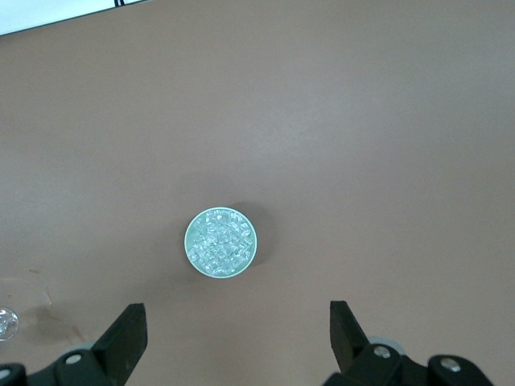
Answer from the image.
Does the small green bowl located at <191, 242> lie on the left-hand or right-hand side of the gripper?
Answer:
Left.
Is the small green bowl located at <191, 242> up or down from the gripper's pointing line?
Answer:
Down.
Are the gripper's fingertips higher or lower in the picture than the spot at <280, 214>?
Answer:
Lower.
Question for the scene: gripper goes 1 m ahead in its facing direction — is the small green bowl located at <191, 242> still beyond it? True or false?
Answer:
False.
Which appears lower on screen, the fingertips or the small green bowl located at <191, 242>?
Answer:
The fingertips.
